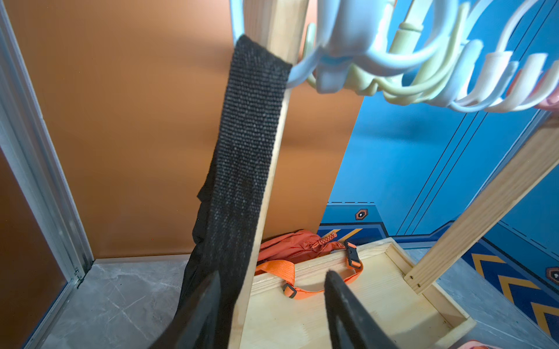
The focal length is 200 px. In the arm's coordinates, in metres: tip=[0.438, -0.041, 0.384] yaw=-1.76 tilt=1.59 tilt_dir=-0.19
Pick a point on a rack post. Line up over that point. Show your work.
Rack post: at (279, 24)
Where the gripper would land: below the picture
Gap right in the picture ≈ -0.016 m
Gap up in the picture ≈ 0.035 m
Picture right, in the arm's axes = (cos(yaw), sin(yaw)) = (cos(-1.76), sin(-1.76)) = (-0.188, -0.982)
Picture up, in the arm's axes = (-sin(yaw), cos(yaw)) = (0.982, -0.188)
Move = gap right × picture right + gap up × picture up = -0.016 × (-0.188, -0.982) + 0.035 × (0.982, -0.188) = (0.037, 0.009) m
New position = tip + move = (0.438, -0.041) + (0.037, 0.009) = (0.475, -0.032) m
Length of the move = √(0.037² + 0.009²) = 0.038 m
Already lined up (within 0.02 m)? 0.038 ≥ 0.02, so no
